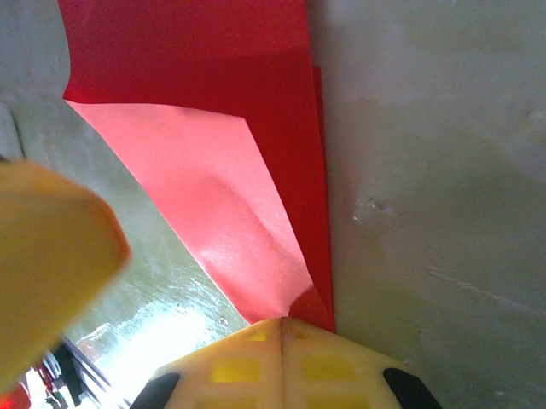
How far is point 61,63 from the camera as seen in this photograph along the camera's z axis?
12.6cm

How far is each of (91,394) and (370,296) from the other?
0.319m

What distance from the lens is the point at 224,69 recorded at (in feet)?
0.245

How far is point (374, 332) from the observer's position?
2.99 inches

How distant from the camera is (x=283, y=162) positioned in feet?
0.240

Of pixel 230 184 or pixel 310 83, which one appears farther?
pixel 230 184

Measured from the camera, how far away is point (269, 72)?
6.8 centimetres

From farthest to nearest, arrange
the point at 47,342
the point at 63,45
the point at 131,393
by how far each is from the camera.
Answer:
the point at 131,393 > the point at 63,45 > the point at 47,342

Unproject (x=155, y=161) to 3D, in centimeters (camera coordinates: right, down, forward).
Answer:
(-3.7, -1.4, 10.4)

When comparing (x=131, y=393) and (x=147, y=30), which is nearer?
(x=147, y=30)

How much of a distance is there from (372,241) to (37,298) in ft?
0.200

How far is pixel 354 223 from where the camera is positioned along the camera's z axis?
70 millimetres

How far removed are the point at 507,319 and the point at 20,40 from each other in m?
0.195

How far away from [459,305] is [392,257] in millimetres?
15

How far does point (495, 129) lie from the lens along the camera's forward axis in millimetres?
50

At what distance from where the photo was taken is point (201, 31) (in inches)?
2.95

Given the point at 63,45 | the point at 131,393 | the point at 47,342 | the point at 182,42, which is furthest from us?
the point at 131,393

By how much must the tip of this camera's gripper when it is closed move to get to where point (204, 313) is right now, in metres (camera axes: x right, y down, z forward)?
(-0.028, 0.003, 0.028)

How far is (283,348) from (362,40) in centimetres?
6.3

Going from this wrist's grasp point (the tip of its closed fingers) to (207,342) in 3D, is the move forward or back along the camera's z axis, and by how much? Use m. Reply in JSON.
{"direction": "forward", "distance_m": 0.034}

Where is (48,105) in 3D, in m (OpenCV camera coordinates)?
(-0.101, -0.044, 0.146)

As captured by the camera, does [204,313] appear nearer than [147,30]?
No

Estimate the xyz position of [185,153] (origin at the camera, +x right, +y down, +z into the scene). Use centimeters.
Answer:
(-2.5, -1.4, 9.3)

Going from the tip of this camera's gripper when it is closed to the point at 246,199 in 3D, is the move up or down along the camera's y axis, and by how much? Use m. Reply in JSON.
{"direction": "up", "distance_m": 0.038}

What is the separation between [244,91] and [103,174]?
0.088 meters

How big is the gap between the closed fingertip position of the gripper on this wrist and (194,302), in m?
0.043

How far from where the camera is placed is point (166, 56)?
0.085 meters
